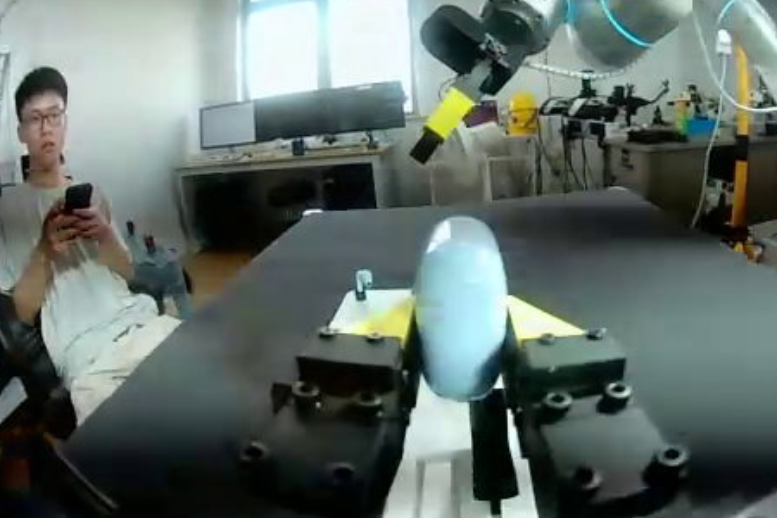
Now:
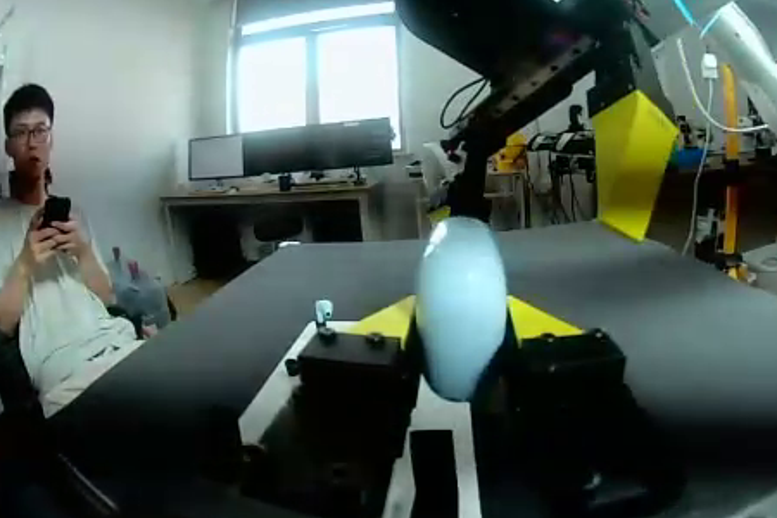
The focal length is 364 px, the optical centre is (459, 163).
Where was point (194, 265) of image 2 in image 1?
[207, 233]
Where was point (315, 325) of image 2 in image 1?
[354, 295]
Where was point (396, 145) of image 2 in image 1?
[408, 108]
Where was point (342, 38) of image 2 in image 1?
[353, 1]
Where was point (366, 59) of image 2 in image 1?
[378, 22]
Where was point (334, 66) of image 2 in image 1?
[345, 30]
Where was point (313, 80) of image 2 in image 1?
[324, 44]
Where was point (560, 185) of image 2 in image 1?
[571, 149]
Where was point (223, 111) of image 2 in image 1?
[233, 78]
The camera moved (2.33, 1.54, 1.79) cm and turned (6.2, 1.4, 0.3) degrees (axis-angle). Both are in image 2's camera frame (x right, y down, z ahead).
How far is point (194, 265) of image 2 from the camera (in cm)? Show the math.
Match in image 1: (207, 233)
Lens distortion: too large to triangulate
Depth ≈ 225.2 cm
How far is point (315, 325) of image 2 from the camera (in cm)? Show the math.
Match in image 1: (354, 295)
Lens distortion: too large to triangulate
Depth ≈ 32.5 cm
